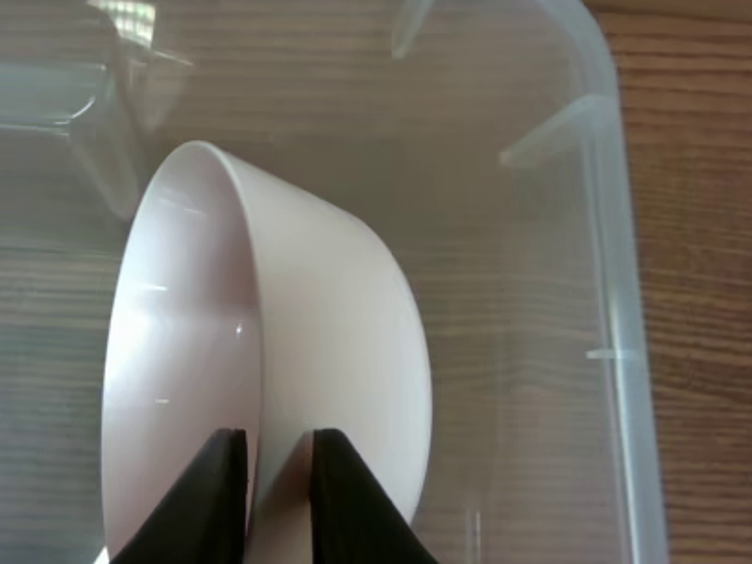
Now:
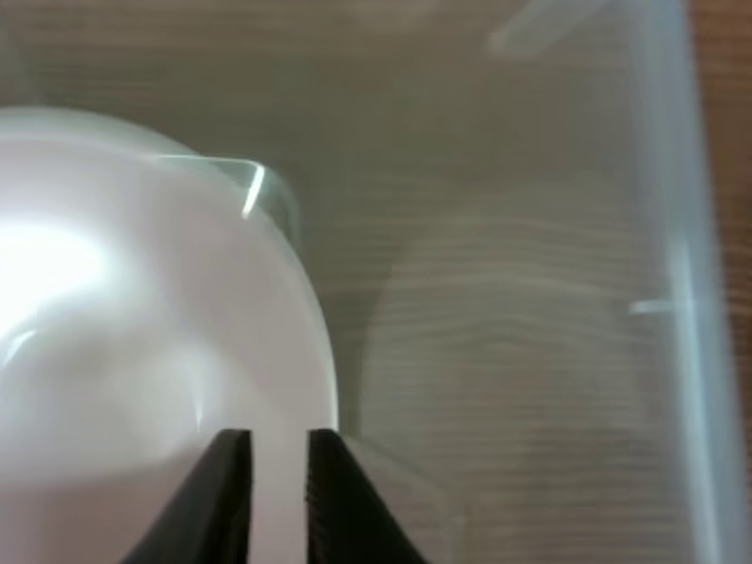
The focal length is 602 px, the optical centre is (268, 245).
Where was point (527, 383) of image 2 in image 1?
[551, 423]
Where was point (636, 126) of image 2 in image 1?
[651, 195]
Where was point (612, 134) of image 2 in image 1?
[629, 201]
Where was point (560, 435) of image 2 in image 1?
[582, 471]
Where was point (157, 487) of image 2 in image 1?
hidden
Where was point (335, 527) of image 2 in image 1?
on the gripper
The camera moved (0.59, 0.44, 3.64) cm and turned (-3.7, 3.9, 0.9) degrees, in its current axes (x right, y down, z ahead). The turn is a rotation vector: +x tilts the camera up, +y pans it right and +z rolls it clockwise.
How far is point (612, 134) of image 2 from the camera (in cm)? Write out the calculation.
Match in image 1: (629, 201)
Lens distortion: small
Corrected for the turn = (629, 201) rotated by (3.7, -3.9, -0.9) degrees = (577, 159)
Shift in x = 577 - 612 = -35 px
Pixels from centre = 577 - 268 = 309 px
Depth = (focal length · move right - pixels from centre · move ahead) / shift = (602 · 0.59 - 309 · 3.64) / (-35) = (355.18 - 1124.76) / (-35) = -769.58 / (-35) = 22.0 cm
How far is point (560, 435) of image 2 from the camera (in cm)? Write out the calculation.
Match in image 1: (582, 471)
Lens distortion: small
Corrected for the turn = (582, 471) rotated by (3.7, -3.9, -0.9) degrees = (529, 417)
Shift in x = 529 - 560 = -31 px
Pixels from centre = 529 - 268 = 261 px
Depth = (focal length · move right - pixels from centre · move ahead) / shift = (602 · 0.59 - 261 · 3.64) / (-31) = (355.18 - 950.04) / (-31) = -594.86 / (-31) = 19.2 cm
